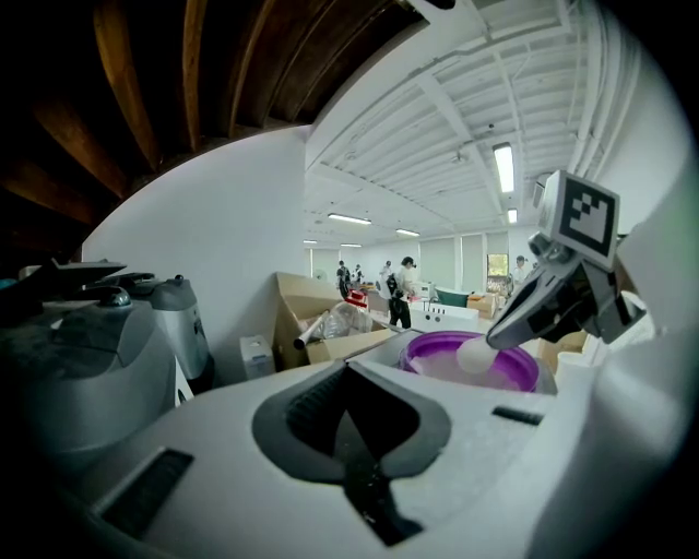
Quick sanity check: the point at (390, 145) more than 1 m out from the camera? yes
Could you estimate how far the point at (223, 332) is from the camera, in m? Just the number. 0.97
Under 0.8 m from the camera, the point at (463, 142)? no
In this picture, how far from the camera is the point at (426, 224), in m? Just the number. 4.73
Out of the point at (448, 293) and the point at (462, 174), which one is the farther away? point at (448, 293)
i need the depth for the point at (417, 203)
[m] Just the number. 3.34
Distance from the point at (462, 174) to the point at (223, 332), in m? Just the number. 3.49
